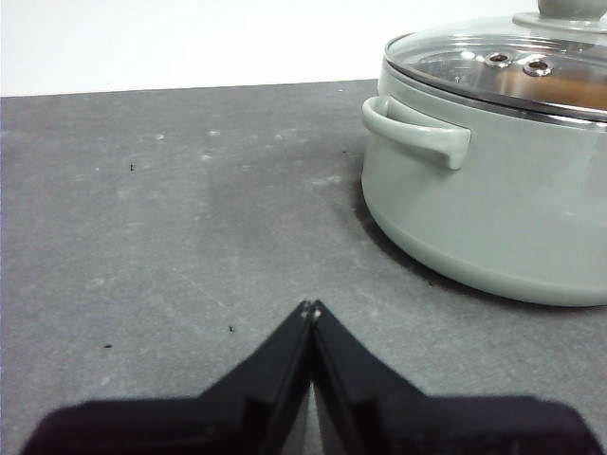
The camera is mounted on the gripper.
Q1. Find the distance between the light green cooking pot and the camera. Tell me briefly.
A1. The depth is 0.24 m.

